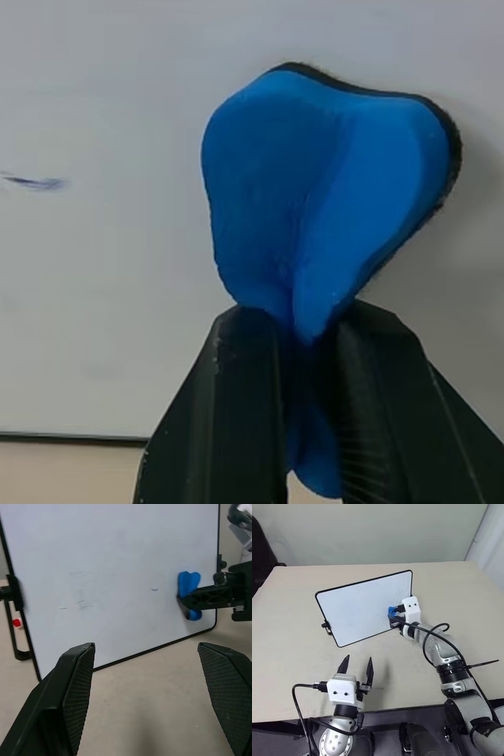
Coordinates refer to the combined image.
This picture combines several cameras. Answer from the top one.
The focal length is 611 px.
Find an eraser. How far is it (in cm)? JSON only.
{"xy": [327, 196], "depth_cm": 8.6}
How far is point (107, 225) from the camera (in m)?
0.106
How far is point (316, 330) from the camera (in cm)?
8.8
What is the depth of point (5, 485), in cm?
15.4
